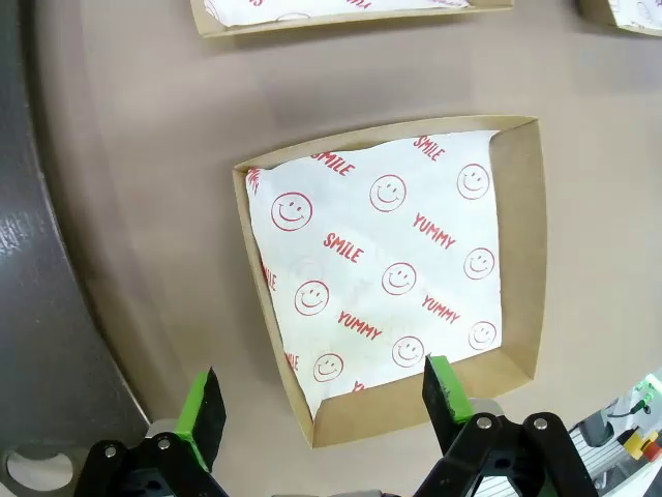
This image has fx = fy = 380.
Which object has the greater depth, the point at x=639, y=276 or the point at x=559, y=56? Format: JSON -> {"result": "point at x=639, y=276"}
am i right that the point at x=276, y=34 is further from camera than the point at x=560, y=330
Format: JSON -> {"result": false}
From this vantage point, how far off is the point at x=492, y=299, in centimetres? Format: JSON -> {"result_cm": 19.7}
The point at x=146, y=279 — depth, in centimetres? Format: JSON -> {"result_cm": 16.7}
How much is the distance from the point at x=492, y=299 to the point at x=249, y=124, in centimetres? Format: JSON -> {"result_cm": 15.7}
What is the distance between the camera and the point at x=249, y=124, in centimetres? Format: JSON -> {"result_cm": 15.3}
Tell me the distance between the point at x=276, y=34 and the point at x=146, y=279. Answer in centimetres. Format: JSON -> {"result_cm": 12.8}
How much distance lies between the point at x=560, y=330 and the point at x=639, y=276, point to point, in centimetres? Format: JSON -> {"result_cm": 8.9}
